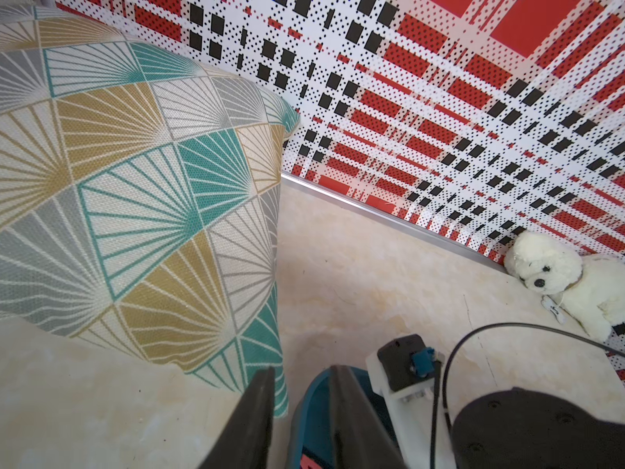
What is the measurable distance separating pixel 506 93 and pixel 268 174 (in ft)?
1.318

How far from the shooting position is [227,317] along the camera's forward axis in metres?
0.187

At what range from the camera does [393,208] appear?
62.2 cm

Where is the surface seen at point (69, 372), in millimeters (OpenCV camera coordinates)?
(-222, 118, 231)

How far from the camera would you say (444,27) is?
36.7 cm

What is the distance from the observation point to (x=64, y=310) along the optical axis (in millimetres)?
158

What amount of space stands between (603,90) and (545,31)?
0.137 meters

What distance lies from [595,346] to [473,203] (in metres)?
0.390

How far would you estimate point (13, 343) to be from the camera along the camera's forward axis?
0.225 m

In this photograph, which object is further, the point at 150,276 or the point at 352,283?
the point at 352,283

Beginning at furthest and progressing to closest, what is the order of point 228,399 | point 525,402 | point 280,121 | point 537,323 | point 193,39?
point 537,323 → point 193,39 → point 280,121 → point 228,399 → point 525,402

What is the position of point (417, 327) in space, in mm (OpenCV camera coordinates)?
(168, 139, 433)

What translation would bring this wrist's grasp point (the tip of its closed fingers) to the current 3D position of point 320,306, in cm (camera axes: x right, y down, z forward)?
(1.5, 4.7, 28.6)

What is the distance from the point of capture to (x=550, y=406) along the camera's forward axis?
131 millimetres

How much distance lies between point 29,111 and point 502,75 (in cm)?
55.0

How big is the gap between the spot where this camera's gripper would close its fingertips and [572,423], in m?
0.124

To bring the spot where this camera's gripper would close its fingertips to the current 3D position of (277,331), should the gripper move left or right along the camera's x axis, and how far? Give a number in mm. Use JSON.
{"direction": "left", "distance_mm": 25}

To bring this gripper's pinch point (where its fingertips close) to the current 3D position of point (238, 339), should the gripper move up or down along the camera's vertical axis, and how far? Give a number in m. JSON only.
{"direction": "down", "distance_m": 0.021}

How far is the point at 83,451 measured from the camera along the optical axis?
209mm

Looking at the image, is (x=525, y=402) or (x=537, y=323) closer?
(x=525, y=402)

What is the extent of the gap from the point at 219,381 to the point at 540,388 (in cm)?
54.5

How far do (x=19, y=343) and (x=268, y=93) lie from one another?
1.202 ft

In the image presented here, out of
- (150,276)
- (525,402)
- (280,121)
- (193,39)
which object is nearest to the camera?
(525,402)

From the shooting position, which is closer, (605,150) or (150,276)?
(150,276)

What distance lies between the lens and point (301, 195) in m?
0.503

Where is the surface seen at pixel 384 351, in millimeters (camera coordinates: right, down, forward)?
(60, 91, 223)

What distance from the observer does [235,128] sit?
271 mm
